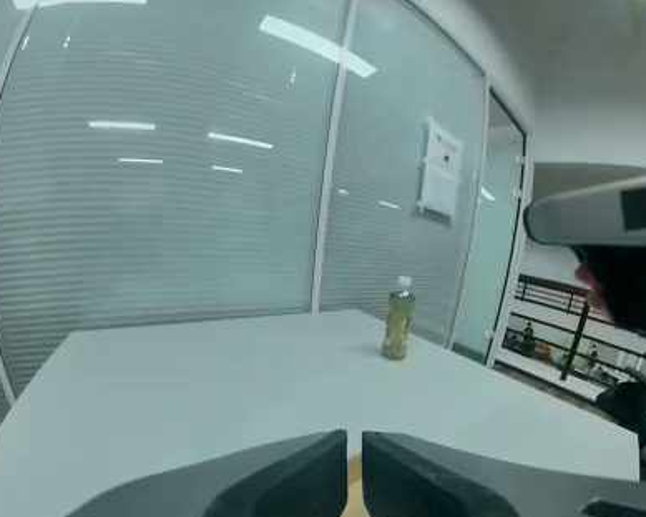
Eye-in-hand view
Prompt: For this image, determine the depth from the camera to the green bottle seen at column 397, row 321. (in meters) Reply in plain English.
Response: Maybe 0.6 m.

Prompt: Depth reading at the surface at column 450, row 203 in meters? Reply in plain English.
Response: 1.3 m from the camera.

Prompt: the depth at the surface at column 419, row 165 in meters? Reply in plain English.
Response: 1.2 m or so.

